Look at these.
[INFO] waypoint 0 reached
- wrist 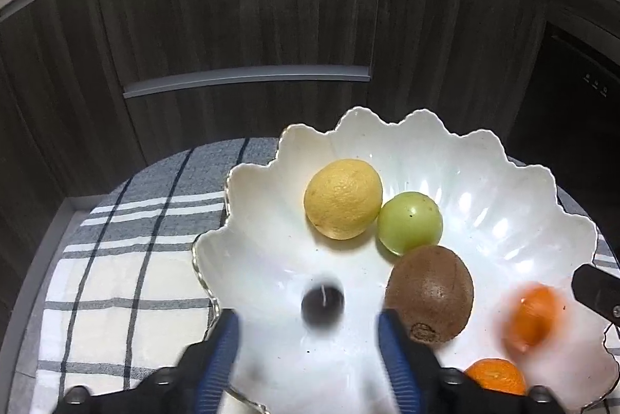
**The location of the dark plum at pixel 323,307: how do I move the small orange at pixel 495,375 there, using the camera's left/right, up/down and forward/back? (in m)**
0.093 m left; 0.029 m up; 0.067 m forward

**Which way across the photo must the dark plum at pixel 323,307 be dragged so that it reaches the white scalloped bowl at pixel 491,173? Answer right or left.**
right

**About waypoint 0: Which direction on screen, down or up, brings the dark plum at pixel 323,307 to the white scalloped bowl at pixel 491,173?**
up

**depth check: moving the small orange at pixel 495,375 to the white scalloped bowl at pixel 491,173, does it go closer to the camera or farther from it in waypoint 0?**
farther

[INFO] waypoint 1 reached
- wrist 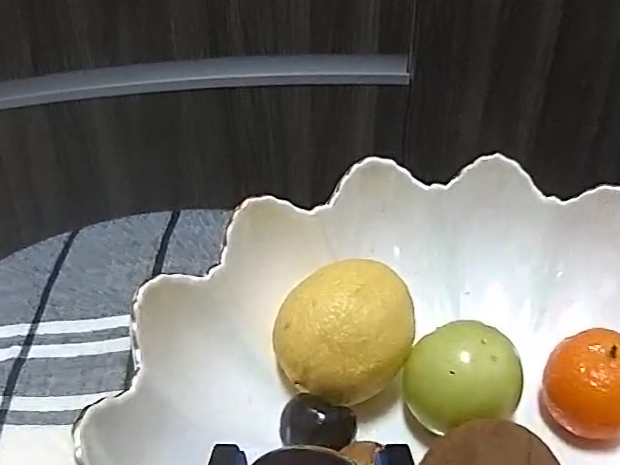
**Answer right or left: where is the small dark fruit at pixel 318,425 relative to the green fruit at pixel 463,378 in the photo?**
left

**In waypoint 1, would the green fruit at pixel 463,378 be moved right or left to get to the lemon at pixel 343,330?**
left

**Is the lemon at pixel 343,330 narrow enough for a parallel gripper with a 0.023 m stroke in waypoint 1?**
no

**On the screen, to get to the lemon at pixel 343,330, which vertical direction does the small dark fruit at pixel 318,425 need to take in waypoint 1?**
up

